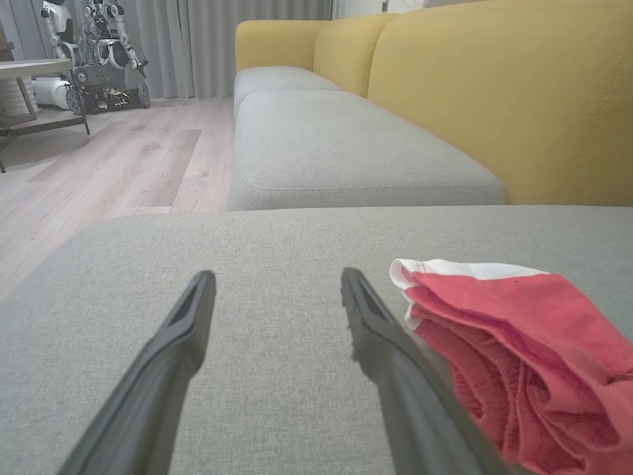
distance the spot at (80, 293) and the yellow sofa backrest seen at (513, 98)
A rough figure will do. 34 inches.
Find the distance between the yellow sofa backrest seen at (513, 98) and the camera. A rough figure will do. 29 inches.
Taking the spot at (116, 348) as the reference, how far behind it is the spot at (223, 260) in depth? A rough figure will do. 4 inches.
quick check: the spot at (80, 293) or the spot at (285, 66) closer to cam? The spot at (80, 293).
